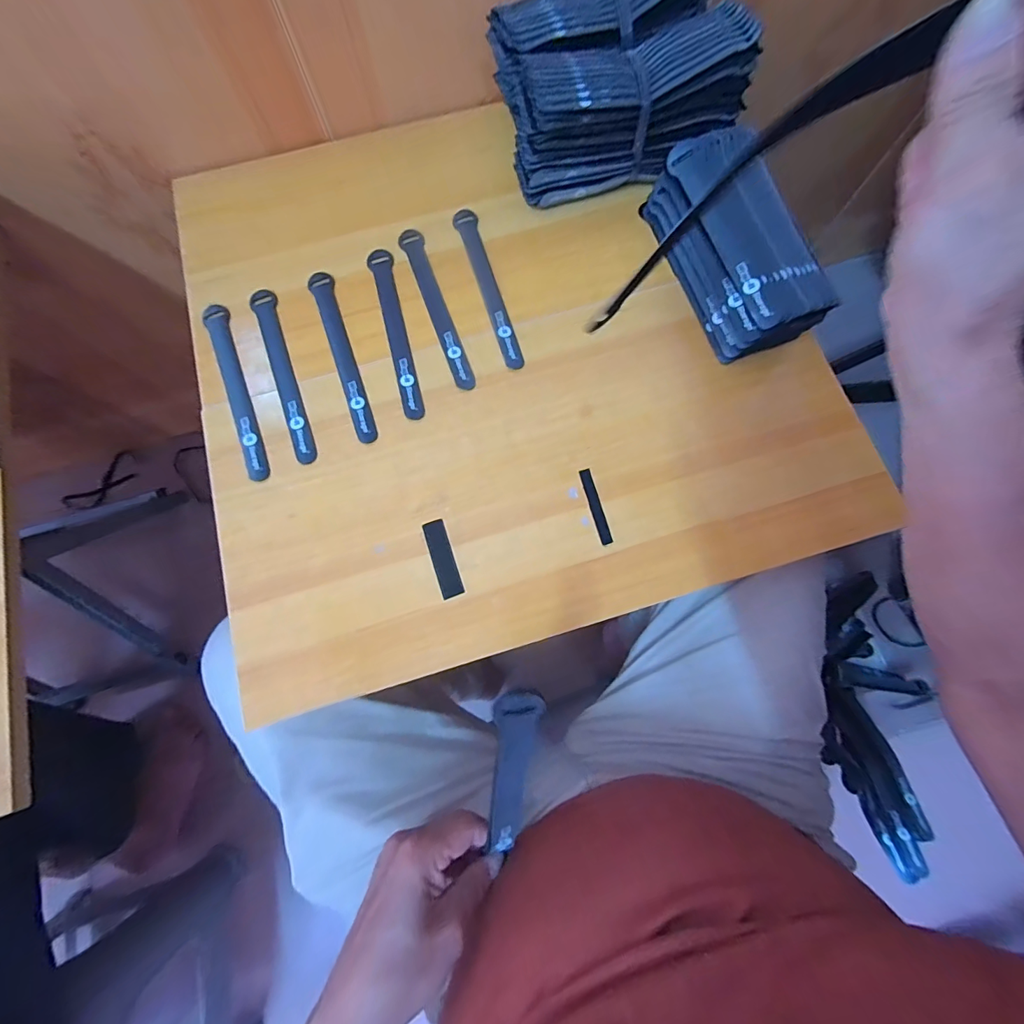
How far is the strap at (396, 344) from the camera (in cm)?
44.2
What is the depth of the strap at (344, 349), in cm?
43.9
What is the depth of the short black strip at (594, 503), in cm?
39.8
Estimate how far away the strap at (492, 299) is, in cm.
45.3
